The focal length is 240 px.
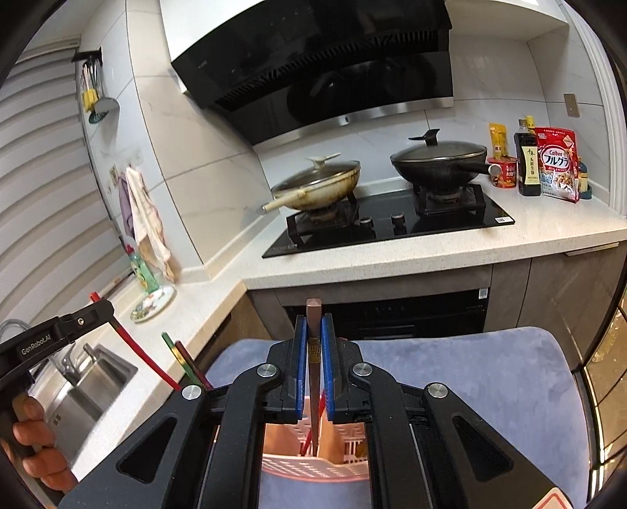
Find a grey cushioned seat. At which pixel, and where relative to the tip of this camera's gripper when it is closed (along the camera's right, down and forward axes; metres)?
(490, 376), offset (0.267, 0.137, 0.140)

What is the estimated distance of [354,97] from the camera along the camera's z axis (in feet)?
2.458

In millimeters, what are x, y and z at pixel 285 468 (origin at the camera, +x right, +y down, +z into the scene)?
(-33, 231, 198)

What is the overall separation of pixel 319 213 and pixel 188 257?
0.477 meters

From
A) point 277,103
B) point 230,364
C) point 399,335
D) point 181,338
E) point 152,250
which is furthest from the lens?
point 277,103

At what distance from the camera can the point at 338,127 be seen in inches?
36.38

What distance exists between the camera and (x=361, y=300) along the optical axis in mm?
622

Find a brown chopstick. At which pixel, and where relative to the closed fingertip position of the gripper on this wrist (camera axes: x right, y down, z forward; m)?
(314, 313), offset (-0.002, -0.012, -0.015)

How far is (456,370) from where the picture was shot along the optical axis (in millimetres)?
308

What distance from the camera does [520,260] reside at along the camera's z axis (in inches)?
17.03

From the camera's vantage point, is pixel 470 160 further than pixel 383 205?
No

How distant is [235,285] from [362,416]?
0.649 m

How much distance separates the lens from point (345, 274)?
0.580 m

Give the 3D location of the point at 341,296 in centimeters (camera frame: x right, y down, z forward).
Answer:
(6.9, 8.8, 63.3)

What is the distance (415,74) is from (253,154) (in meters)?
0.801

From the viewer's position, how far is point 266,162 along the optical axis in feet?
3.595

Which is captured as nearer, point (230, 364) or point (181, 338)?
point (230, 364)

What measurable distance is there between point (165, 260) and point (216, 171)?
38.0 centimetres

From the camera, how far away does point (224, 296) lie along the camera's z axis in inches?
24.57
